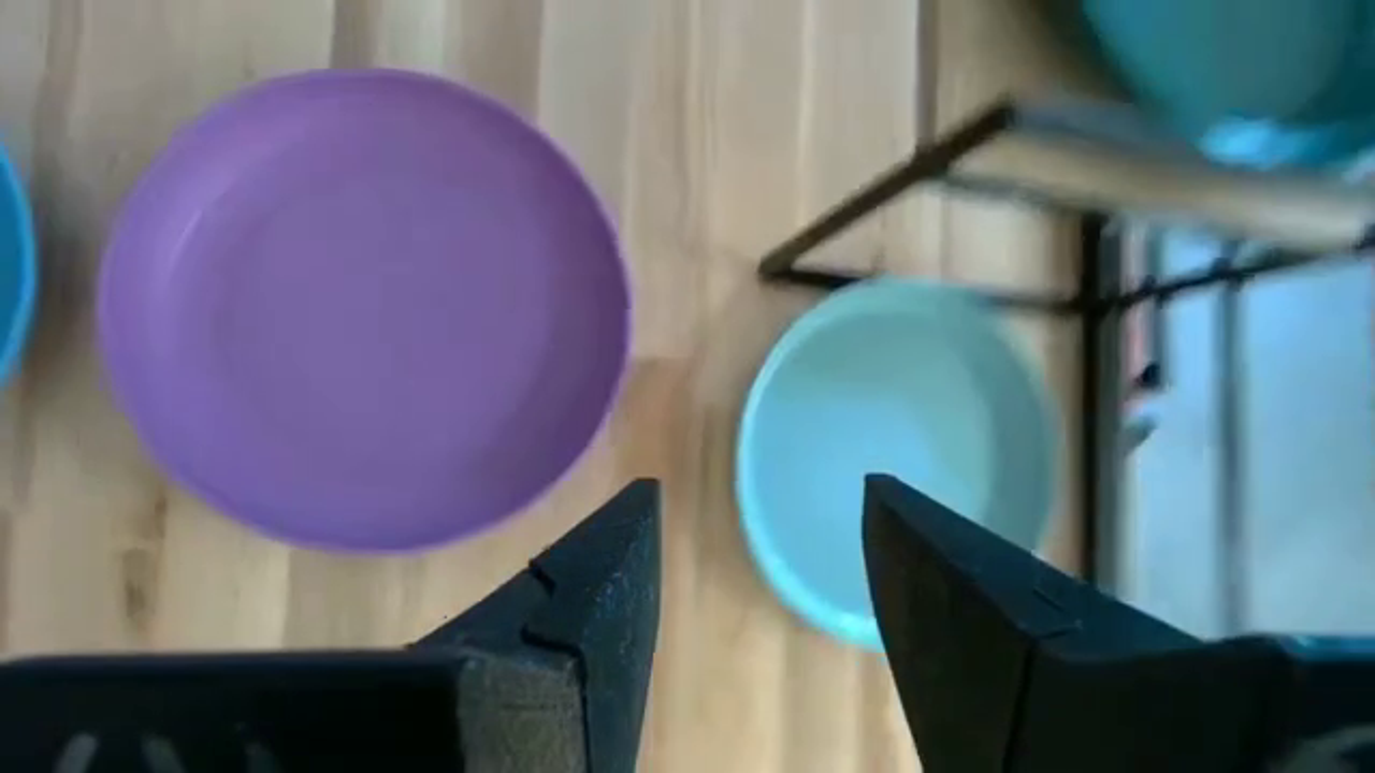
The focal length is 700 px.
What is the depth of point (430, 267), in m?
0.308
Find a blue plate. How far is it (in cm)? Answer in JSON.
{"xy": [894, 389], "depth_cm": 37.3}
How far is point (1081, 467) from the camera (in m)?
0.409
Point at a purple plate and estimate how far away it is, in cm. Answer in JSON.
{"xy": [366, 293], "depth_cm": 30.0}
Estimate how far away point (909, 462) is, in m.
0.374
